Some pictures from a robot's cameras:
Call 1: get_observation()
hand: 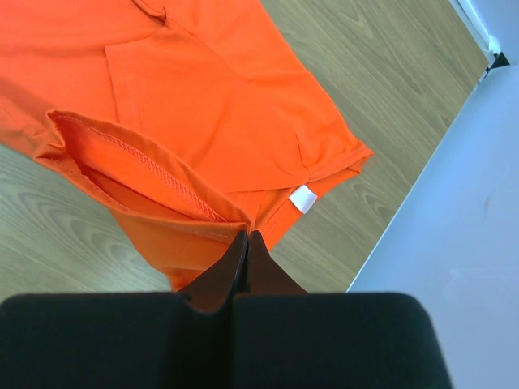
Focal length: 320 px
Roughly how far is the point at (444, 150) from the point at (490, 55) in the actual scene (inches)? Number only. 7.4
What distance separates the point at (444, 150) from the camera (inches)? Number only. 18.3
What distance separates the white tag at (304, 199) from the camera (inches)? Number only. 14.6
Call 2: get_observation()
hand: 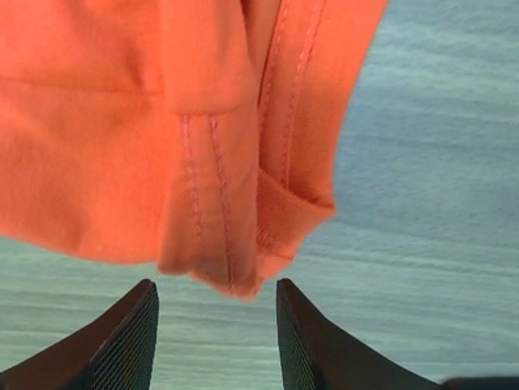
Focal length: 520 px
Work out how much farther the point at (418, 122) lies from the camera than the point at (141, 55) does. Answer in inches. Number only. 1.2
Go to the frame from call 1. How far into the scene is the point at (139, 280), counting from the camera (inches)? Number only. 12.6
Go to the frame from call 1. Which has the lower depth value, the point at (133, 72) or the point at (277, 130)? point at (133, 72)
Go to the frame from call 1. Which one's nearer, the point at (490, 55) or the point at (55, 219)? point at (55, 219)
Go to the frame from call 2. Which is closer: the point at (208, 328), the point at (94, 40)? point at (94, 40)
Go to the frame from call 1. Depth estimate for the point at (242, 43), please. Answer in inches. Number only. 13.0
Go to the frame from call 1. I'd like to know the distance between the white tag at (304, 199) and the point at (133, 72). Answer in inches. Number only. 8.6
